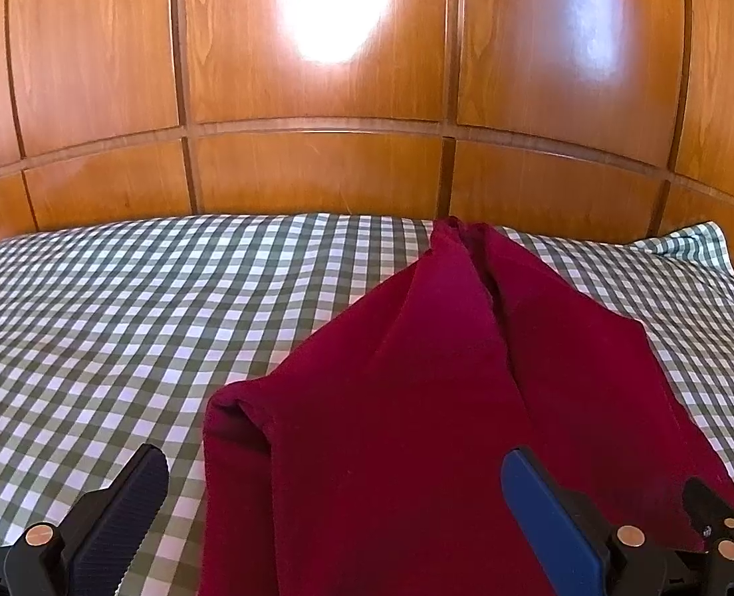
> Point to the checked bed.
column 24, row 357
> Relative to the camera, is the spot at pixel column 217, row 301 farther off than the spot at pixel column 38, row 484?
yep
> how far the spot at pixel column 88, row 365 from the spot at pixel column 286, row 491
Use cm.
23.5
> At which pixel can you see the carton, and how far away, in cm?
carton not visible
